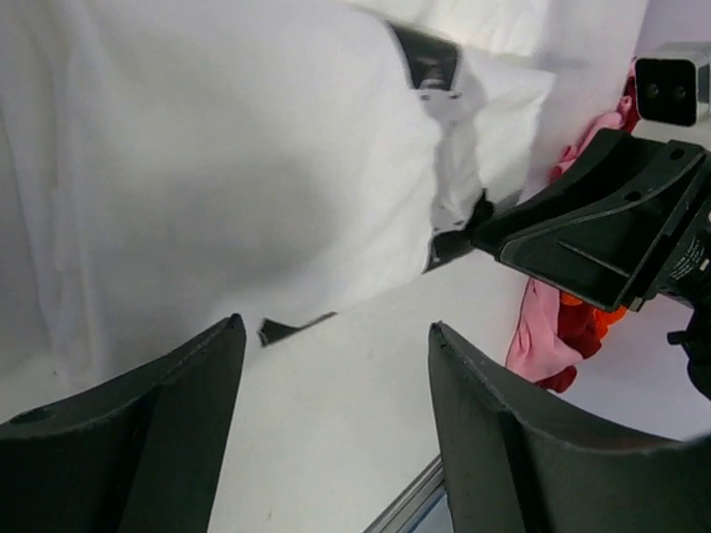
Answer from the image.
Along the viewing direction, how far away is the shirt near (231, 157)? Round it. Roughly 0.14 m.
Is the distance from the camera to the spot at (16, 305) smaller than the distance from the camera to the spot at (113, 197)? No.
I'm checking: the spot at (279, 376) further than 0.5 m from the camera? No.
the camera and the spot at (295, 305) more than 0.3 m apart? No.
Say the depth of the spot at (85, 528). Round it. Roughly 0.07 m.
